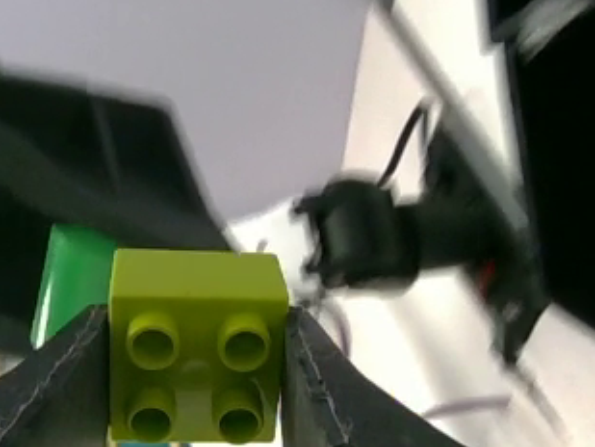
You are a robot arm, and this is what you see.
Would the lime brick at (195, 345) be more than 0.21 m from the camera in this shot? No.
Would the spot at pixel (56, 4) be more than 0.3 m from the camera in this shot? Yes.
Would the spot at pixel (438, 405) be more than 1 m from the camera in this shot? No.
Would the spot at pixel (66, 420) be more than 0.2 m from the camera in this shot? No.
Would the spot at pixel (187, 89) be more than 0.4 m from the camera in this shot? Yes.
